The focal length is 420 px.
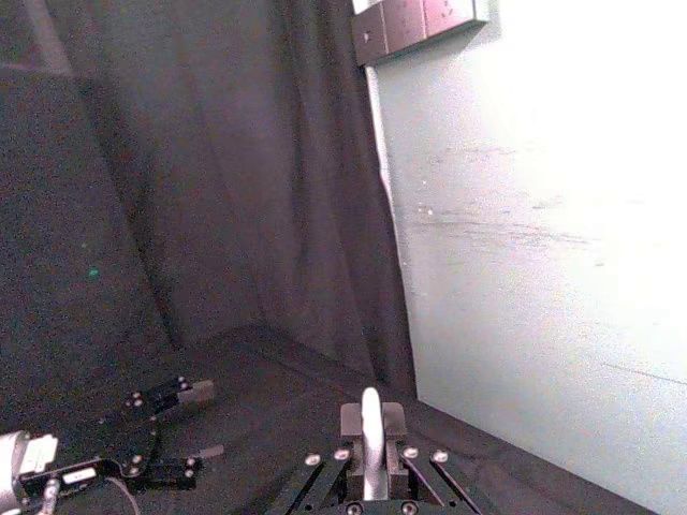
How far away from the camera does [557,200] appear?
2.074ft

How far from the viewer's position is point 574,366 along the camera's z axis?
2.247 feet

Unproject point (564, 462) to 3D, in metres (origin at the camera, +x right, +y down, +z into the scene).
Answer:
(0.397, 0.367, 0.750)

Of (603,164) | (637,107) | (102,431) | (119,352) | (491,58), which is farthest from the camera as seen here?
(119,352)

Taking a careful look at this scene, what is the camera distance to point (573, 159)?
0.599 m

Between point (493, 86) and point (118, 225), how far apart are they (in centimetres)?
66.7

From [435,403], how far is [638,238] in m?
0.575

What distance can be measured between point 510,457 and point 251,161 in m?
0.656

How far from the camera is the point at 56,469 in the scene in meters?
0.326

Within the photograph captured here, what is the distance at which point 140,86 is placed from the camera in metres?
0.711

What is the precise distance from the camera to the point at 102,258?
0.729 m

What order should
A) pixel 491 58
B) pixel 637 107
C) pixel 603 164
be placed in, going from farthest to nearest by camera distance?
1. pixel 491 58
2. pixel 603 164
3. pixel 637 107

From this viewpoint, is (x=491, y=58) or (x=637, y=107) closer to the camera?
(x=637, y=107)

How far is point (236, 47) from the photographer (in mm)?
765

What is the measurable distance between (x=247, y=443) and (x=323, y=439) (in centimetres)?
9.6

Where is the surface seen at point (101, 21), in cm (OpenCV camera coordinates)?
(-38.4, -37.7, 66.7)

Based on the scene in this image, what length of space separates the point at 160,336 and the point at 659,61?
87.8cm

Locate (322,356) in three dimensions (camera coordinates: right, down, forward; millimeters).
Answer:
(-33, 162, 694)

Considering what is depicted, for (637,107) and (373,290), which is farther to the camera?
(373,290)

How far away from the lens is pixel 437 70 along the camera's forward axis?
72.6cm

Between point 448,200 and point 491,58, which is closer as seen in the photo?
point 491,58

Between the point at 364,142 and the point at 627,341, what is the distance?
1.853ft

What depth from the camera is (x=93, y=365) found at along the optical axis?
749mm
